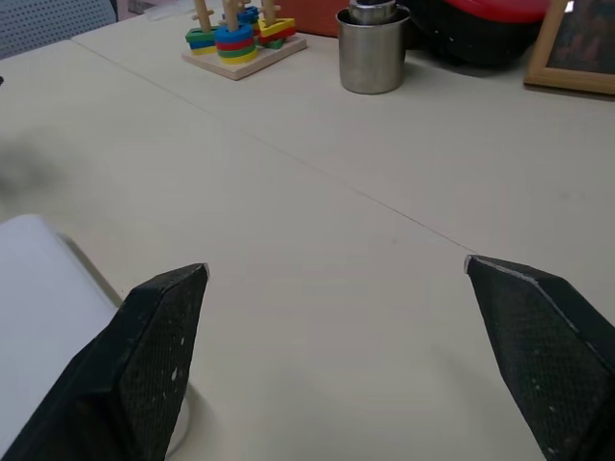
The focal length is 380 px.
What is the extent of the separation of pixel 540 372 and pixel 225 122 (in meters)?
0.37

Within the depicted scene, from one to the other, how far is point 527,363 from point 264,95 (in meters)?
0.40

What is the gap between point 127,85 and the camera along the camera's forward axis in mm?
480

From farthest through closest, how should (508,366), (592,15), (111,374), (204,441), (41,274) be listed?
(592,15), (41,274), (204,441), (508,366), (111,374)

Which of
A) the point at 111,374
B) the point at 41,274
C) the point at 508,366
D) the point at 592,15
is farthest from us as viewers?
the point at 592,15

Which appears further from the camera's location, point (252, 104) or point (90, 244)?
point (252, 104)

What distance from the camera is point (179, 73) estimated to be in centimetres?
49.0

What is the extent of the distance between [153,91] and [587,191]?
0.45 meters

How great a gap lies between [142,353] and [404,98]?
386mm

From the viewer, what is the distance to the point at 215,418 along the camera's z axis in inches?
7.01

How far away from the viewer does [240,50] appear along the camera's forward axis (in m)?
0.46

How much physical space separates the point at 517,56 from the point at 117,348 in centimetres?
49.5

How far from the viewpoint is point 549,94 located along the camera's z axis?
38.2cm

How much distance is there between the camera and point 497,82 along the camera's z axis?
1.327 ft

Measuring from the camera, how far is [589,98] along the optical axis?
372 millimetres

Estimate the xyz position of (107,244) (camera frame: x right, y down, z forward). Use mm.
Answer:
(-141, 10, 265)

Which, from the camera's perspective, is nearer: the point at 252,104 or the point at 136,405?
the point at 136,405

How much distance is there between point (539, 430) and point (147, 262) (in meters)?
0.23

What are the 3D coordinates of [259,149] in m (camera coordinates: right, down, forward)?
(-0.044, -0.073, 0.347)

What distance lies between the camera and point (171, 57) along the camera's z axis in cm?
53.5

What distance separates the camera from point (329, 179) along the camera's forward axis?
12.09 inches

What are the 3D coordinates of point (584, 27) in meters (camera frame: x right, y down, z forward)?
(0.258, -0.190, 0.356)

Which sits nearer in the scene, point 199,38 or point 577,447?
point 577,447
